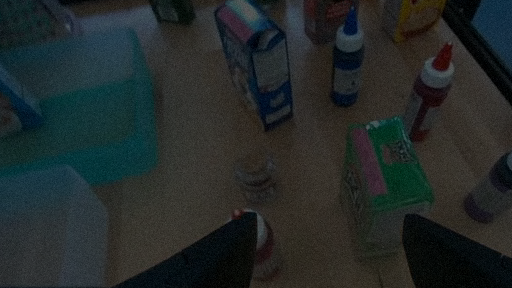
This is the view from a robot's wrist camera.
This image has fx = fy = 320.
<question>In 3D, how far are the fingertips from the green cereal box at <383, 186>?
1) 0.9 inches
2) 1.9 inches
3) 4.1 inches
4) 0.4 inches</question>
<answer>3</answer>
